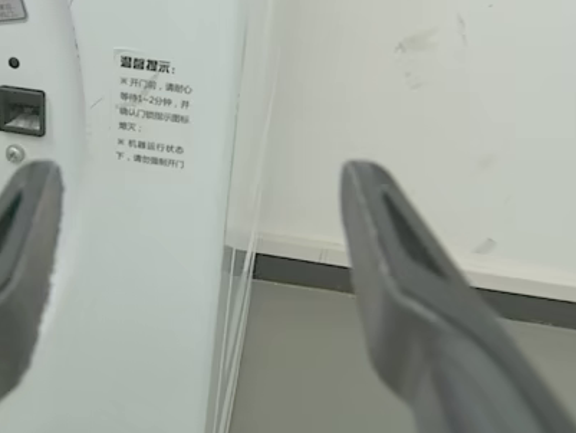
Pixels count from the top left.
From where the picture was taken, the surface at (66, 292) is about 33.1 centimetres away.
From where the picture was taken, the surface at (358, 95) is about 91.2 centimetres away.
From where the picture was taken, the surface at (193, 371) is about 35.0 centimetres away.
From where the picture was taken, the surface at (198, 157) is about 29.2 centimetres away.
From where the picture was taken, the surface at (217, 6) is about 26.0 centimetres away.
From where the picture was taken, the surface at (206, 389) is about 35.7 centimetres away.
